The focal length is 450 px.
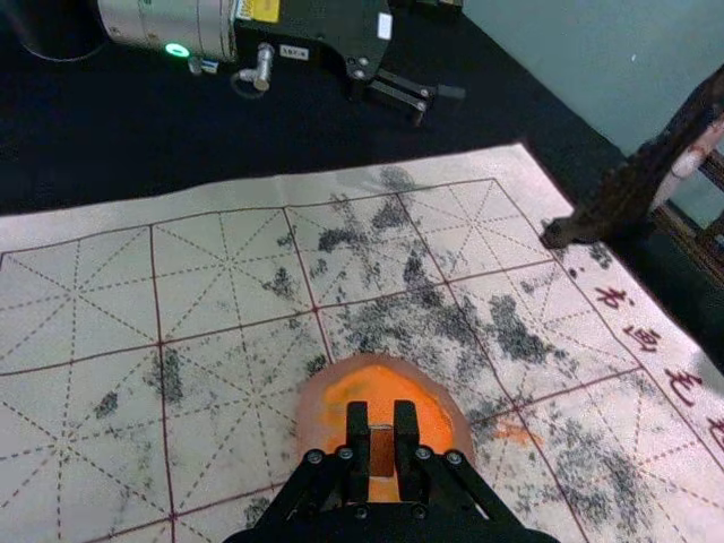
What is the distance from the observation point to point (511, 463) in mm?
246

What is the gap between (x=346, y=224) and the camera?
0.35 metres

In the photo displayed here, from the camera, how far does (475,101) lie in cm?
48.8

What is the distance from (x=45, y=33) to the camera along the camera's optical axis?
0.27 m

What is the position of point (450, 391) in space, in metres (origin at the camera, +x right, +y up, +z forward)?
(0.056, -0.073, 0.271)

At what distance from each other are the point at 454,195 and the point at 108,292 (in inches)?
10.88

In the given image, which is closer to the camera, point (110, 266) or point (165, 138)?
point (110, 266)

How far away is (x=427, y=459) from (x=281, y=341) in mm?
163

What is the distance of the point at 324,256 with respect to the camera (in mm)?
327

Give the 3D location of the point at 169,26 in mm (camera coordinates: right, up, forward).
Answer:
(-113, 145, 261)

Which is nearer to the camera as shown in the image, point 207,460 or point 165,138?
point 207,460

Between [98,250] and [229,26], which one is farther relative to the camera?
[98,250]

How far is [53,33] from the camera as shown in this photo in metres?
0.27

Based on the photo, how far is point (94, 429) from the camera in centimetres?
23.6

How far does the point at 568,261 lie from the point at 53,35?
38.6 centimetres

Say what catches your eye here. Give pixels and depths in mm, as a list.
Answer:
- dish (315, 417): 239 mm
- small block (381, 456): 150 mm

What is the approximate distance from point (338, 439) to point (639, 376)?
202mm

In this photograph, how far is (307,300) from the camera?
301 mm
